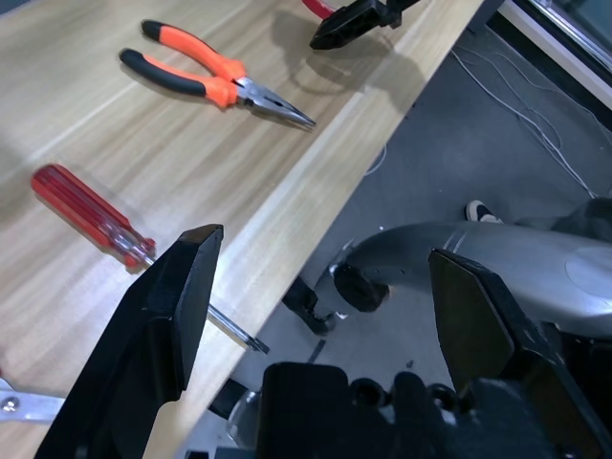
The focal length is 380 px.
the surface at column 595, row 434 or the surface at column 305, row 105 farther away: the surface at column 305, row 105
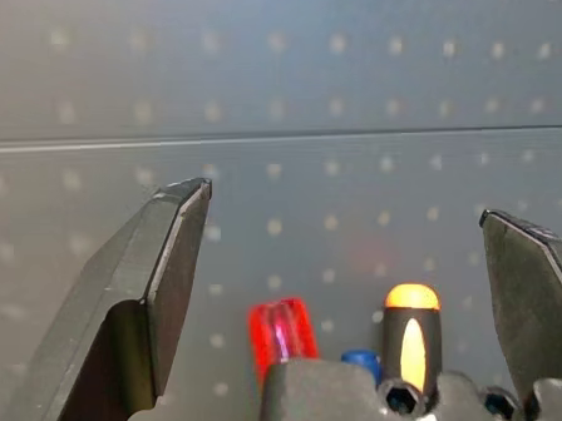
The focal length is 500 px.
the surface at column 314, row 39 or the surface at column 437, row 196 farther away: the surface at column 437, row 196
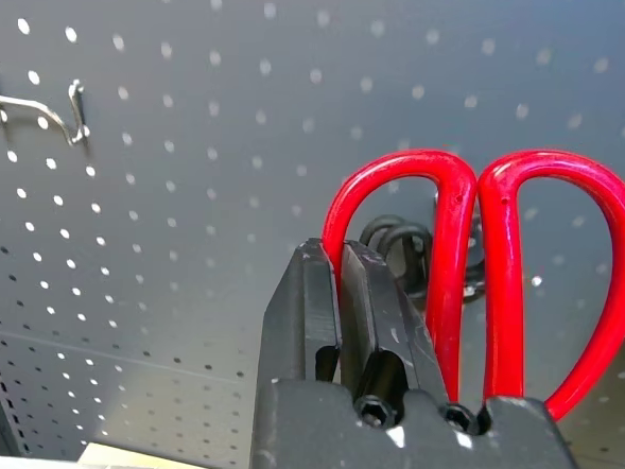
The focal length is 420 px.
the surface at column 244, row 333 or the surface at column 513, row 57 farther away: the surface at column 244, row 333
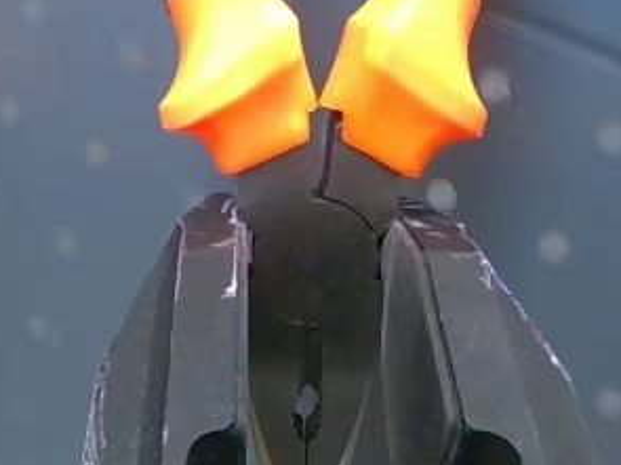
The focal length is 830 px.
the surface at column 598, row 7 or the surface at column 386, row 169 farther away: the surface at column 598, row 7
